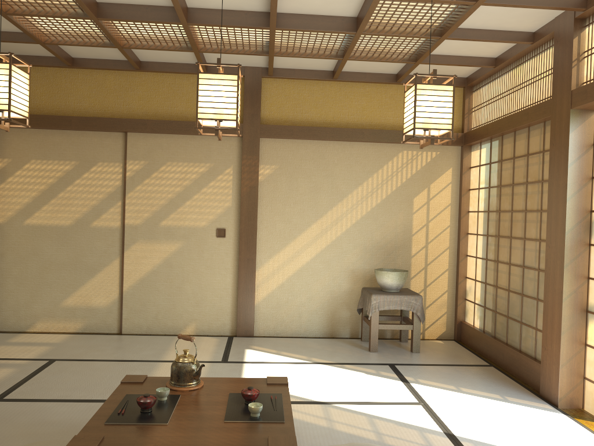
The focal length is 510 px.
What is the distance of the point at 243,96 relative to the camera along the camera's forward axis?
575 centimetres

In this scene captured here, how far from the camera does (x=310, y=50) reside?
4913mm

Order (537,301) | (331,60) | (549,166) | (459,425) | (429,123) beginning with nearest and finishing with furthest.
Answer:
1. (429,123)
2. (459,425)
3. (549,166)
4. (537,301)
5. (331,60)

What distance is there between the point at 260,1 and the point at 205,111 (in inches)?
69.1

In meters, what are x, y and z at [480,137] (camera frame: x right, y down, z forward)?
(1.93, -0.90, 5.40)

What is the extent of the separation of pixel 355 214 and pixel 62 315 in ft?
11.3

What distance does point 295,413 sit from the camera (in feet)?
11.7

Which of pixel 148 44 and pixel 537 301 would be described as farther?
pixel 148 44

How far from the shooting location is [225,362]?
471 centimetres

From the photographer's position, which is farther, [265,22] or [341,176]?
[341,176]

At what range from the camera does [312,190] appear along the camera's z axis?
19.1 ft

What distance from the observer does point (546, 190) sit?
4.28m

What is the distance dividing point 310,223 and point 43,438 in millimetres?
3471

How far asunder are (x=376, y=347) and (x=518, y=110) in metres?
2.67

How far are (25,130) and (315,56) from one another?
3.28 m

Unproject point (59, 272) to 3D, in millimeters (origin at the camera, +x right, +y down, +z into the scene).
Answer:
(-2625, 542, 5685)

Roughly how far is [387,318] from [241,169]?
231 centimetres

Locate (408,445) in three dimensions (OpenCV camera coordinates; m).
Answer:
(0.68, 1.35, 3.11)

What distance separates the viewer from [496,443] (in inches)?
125

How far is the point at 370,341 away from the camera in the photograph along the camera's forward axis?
5.24m

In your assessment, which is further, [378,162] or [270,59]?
[378,162]

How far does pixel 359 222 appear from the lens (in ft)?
19.2

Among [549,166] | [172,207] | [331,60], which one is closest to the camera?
[549,166]
